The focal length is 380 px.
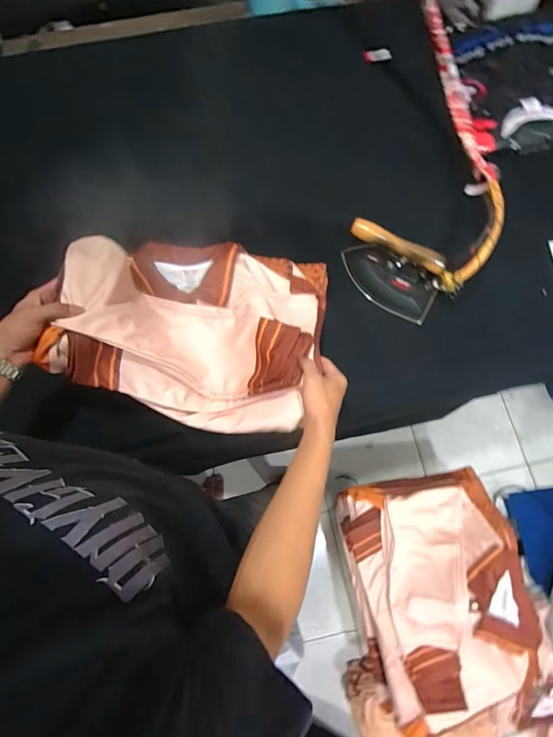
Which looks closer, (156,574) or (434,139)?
(156,574)

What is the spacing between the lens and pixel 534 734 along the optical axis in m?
1.142

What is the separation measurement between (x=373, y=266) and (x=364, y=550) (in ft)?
2.185

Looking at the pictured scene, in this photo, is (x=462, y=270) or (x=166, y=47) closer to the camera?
(x=462, y=270)

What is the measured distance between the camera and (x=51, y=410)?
25.54 inches

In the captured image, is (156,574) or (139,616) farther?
(156,574)

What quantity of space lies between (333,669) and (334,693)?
0.207ft

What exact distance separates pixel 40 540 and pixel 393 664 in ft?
3.067

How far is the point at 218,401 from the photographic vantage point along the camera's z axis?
0.664m

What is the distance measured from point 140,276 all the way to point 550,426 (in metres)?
1.560

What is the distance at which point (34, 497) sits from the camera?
265 millimetres

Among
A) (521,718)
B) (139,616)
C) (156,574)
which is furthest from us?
(521,718)

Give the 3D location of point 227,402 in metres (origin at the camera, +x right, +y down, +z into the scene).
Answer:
(-0.085, 0.058, 0.660)

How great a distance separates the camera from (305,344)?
626 mm

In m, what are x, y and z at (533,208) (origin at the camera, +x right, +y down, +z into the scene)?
(0.635, -0.395, 0.951)

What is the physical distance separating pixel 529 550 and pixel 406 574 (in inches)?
28.71

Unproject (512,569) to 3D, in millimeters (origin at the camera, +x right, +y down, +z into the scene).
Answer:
(520, 444, 848)

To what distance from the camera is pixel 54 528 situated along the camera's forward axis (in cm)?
24.8

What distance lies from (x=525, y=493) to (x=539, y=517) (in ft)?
0.288

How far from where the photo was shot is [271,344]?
619 millimetres

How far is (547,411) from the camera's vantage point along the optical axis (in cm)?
148.4

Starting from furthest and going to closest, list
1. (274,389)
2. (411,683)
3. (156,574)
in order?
1. (411,683)
2. (274,389)
3. (156,574)

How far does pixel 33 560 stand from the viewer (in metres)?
0.222
